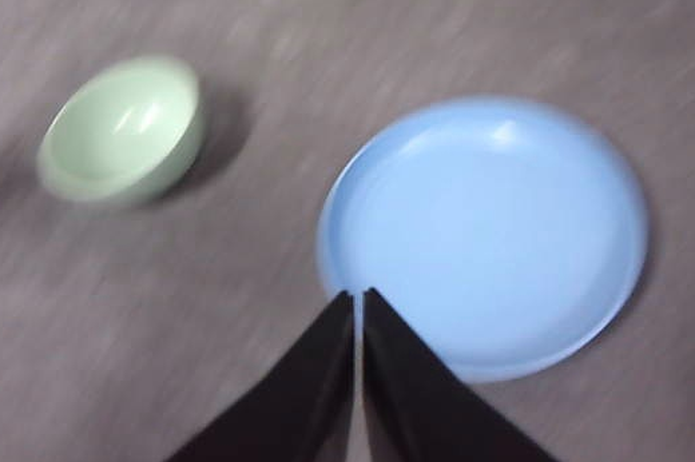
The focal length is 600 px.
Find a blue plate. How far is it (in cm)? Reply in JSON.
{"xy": [488, 212], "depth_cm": 41.6}
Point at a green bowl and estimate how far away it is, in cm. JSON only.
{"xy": [123, 139], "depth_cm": 55.6}
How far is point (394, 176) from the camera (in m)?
0.454
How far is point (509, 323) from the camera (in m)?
0.366
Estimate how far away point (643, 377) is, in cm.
33.5
